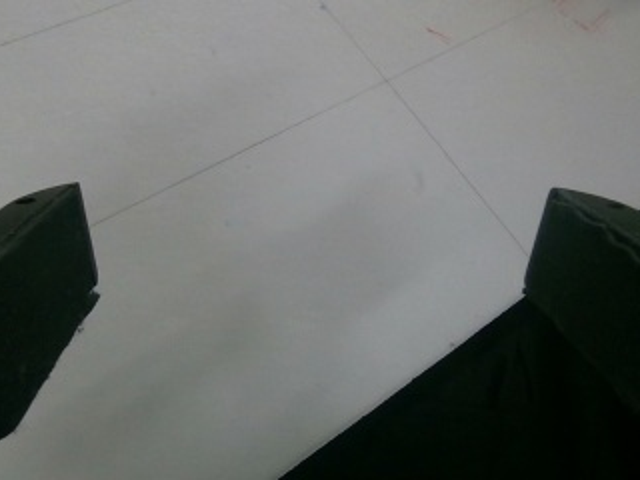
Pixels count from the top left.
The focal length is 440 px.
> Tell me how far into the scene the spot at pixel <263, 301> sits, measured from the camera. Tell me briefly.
It's roughly 15.3 centimetres from the lens.
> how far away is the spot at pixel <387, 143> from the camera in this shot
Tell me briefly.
18.8 centimetres, roughly.
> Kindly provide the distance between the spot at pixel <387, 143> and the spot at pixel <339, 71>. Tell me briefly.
Just about 4.1 centimetres.
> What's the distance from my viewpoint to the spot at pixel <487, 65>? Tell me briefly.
21.5 centimetres from the camera.
